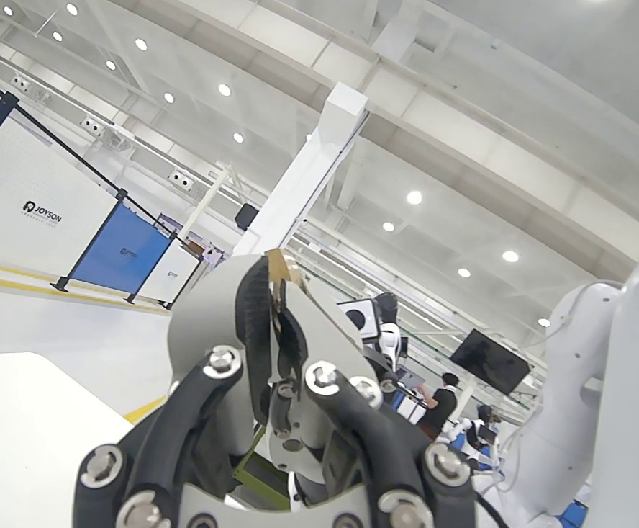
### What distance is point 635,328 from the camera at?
~0.27 m

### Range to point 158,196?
~5.98 m

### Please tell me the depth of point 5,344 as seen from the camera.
~1.63 m

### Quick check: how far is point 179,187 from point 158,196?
~0.41 m

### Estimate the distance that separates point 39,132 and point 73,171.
~0.44 m

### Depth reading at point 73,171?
~2.58 m

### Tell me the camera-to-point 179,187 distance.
~6.01 m

